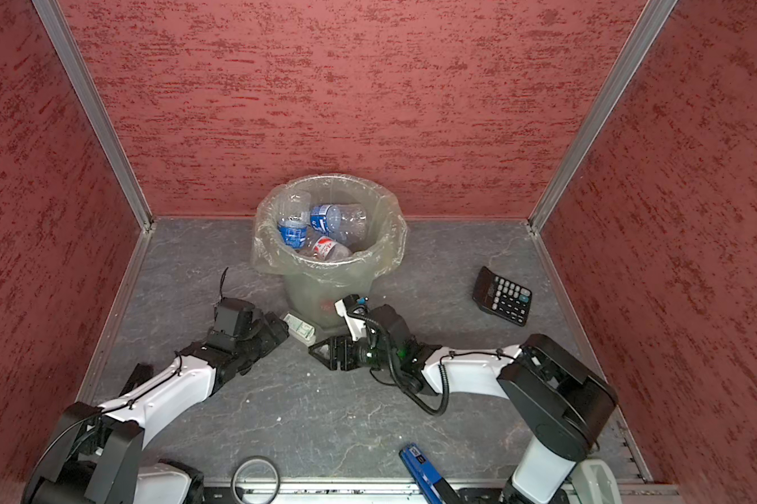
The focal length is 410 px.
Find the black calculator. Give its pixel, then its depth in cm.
(514, 300), 103.9 cm
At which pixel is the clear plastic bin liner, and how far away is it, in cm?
(381, 245), 80.1 cm
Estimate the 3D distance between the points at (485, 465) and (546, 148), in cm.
79.3
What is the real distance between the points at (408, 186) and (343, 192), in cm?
30.9
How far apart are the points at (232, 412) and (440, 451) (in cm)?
44.2
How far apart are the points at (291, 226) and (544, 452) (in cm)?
60.0
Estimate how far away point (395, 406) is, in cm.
88.8
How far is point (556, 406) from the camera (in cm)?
47.8
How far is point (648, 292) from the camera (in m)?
0.850
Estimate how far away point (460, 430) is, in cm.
85.8
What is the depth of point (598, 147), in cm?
100.9
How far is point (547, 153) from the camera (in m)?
1.089
